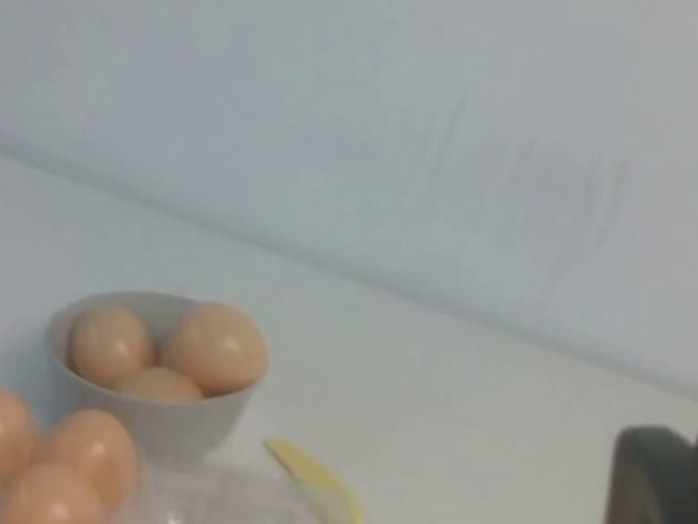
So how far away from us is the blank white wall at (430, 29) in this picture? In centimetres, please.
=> about 75.7 centimetres
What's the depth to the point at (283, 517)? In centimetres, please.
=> about 52.9 centimetres
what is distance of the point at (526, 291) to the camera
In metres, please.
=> about 0.799 metres
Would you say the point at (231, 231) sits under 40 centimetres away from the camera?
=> no
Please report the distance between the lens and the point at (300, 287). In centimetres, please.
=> about 79.8 centimetres
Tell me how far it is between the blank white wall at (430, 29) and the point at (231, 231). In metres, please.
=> about 0.228 metres
